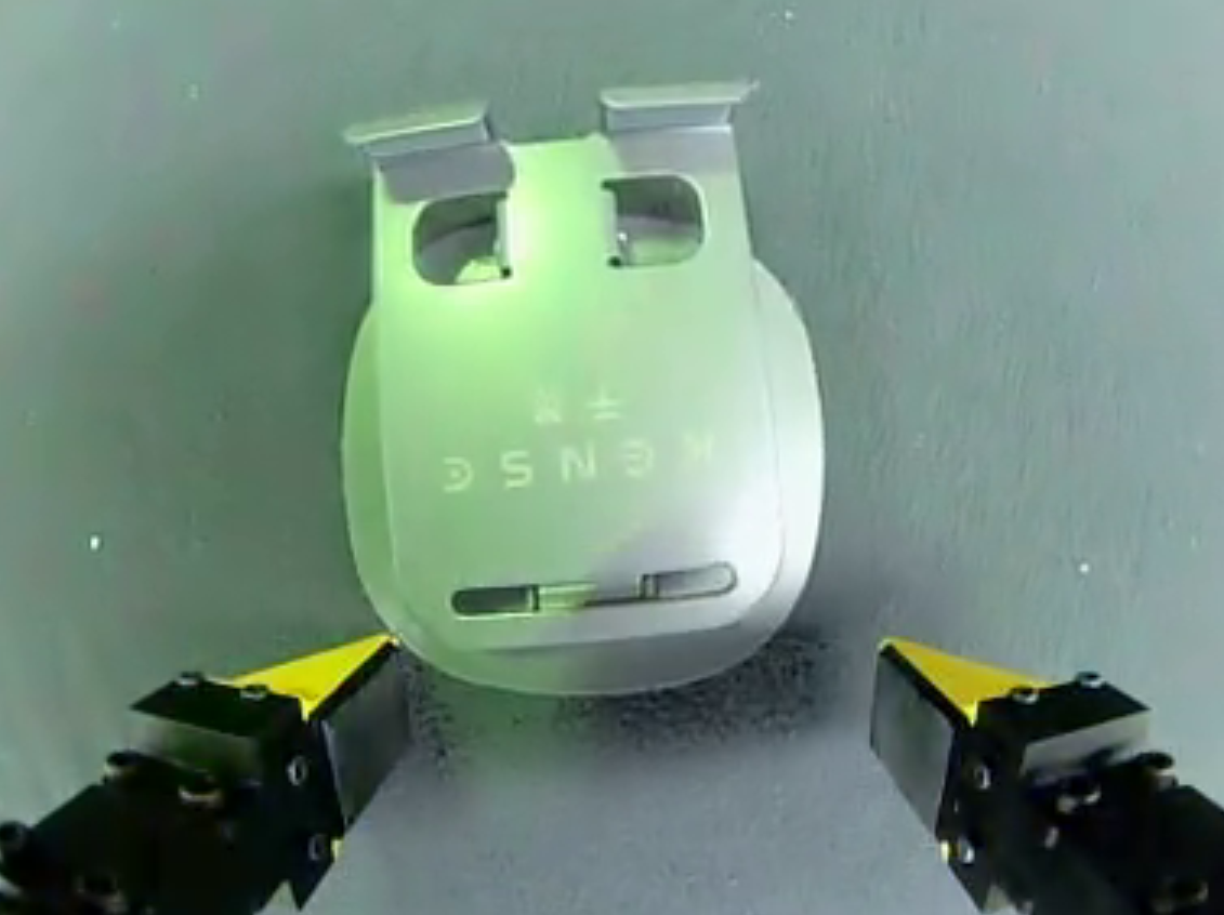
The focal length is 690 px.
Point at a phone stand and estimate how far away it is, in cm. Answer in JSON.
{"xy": [576, 442], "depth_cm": 9.7}
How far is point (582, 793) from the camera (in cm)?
11.2
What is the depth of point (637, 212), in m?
0.108
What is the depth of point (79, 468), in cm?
11.1
